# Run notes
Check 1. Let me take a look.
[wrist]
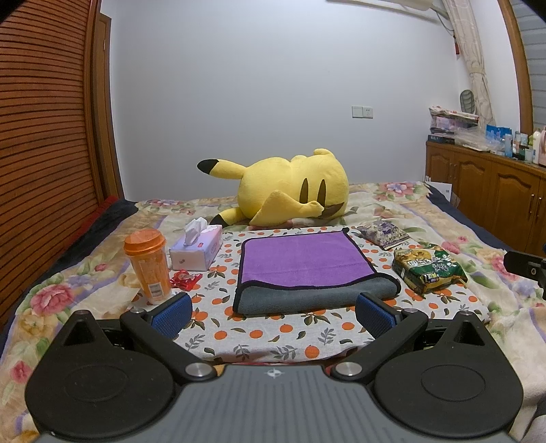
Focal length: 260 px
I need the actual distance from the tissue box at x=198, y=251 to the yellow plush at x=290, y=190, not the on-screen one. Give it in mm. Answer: 396 mm
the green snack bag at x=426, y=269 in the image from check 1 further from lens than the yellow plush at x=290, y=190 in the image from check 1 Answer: nope
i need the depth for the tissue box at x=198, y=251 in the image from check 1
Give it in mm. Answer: 553 mm
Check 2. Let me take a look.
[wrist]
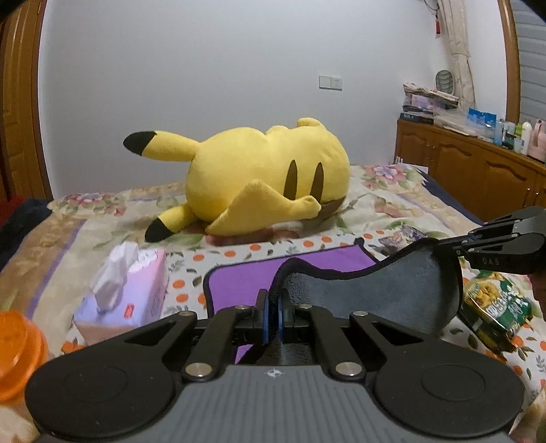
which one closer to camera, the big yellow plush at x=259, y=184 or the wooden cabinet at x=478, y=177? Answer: the big yellow plush
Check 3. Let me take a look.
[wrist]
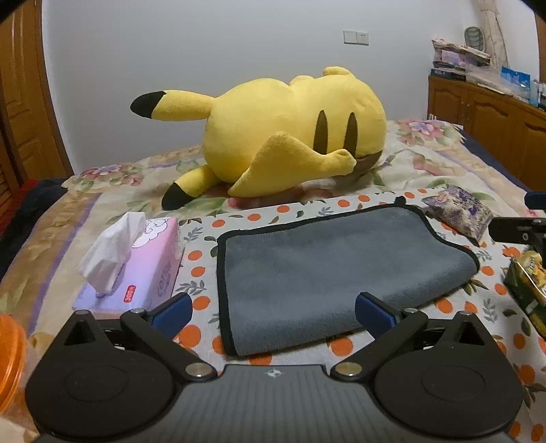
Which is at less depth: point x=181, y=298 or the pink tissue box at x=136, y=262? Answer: point x=181, y=298
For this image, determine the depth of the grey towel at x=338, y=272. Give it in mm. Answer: 273 mm
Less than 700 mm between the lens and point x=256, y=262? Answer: yep
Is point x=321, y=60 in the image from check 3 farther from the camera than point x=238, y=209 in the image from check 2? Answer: yep
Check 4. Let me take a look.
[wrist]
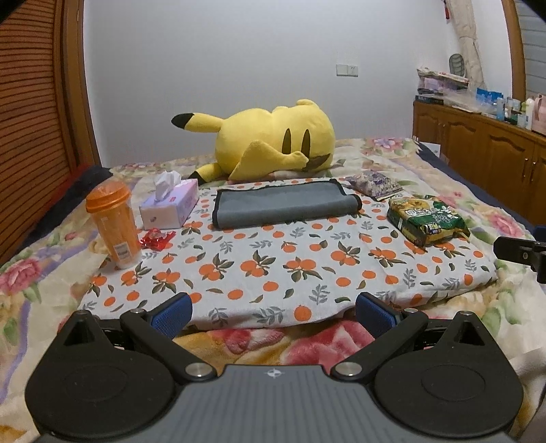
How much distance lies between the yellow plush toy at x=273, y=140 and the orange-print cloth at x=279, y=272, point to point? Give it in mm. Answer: 504 mm
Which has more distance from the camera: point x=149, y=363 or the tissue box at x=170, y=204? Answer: the tissue box at x=170, y=204
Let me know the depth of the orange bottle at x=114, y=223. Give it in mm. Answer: 342 mm
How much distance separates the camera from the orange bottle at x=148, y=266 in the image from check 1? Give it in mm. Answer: 417 mm
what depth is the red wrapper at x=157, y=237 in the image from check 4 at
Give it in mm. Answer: 447 mm
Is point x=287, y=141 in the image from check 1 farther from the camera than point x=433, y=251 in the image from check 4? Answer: yep
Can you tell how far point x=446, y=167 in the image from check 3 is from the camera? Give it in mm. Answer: 562 mm
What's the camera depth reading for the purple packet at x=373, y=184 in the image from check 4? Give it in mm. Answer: 585 mm
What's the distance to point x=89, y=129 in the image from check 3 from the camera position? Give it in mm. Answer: 1208 mm
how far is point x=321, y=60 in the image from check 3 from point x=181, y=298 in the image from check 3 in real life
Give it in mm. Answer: 1588 mm
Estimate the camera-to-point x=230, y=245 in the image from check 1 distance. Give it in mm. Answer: 694 mm
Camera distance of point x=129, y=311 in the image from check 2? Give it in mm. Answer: 237 mm
